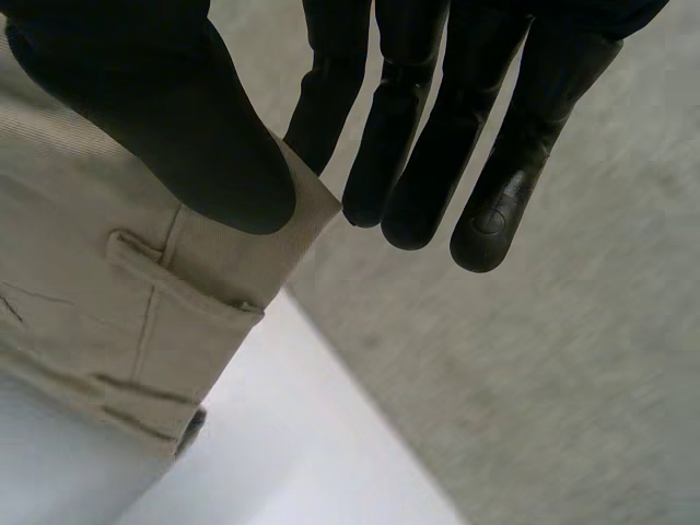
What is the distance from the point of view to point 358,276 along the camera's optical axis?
77.2cm

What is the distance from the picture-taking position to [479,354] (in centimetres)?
69.7

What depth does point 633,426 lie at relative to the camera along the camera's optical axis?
0.62m

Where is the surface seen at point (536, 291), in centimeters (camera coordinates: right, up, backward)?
(29.4, -5.0, -66.5)

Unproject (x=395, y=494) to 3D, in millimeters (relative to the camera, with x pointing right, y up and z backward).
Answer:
(74, -357, -648)

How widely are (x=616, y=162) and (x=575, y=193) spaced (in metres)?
0.07

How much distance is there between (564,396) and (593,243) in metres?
0.24

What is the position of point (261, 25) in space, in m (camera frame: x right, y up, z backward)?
(-0.165, 0.457, -0.839)

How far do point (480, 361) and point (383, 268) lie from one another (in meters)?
0.22

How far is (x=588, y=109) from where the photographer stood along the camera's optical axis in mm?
632

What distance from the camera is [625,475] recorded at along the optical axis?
624mm

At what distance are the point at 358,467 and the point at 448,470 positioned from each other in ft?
0.58

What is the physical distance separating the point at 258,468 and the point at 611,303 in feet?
1.79

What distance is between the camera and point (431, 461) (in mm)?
728

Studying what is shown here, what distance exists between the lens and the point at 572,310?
0.65 meters

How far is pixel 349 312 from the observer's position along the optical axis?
779 millimetres

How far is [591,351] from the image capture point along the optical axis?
638 mm

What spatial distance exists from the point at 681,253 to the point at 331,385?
552mm
